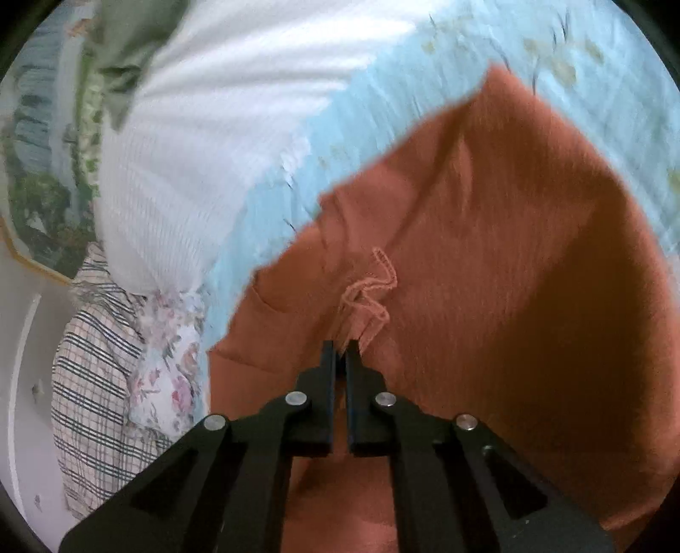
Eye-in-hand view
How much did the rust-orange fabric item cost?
I can't tell its price from the photo.
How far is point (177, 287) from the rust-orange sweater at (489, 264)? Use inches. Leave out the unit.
27.2
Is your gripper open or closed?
Closed, or nearly so.
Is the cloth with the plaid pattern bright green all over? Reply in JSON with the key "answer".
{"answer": "no"}
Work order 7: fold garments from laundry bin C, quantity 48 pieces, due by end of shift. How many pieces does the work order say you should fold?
The work order says to fold 48 pieces.
